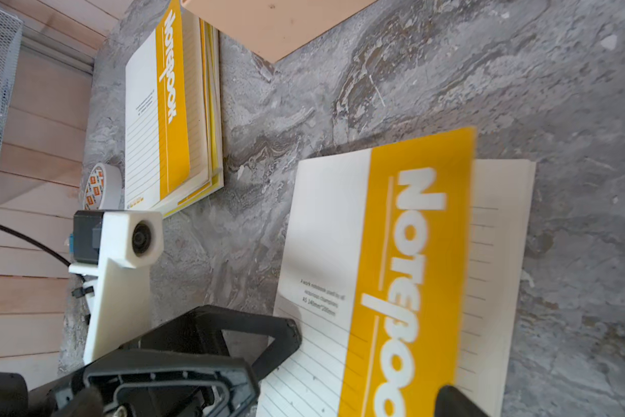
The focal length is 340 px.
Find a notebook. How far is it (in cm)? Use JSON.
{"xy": [404, 237], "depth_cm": 19.9}
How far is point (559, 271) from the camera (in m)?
0.148
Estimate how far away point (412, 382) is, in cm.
18.4
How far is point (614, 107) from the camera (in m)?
0.144
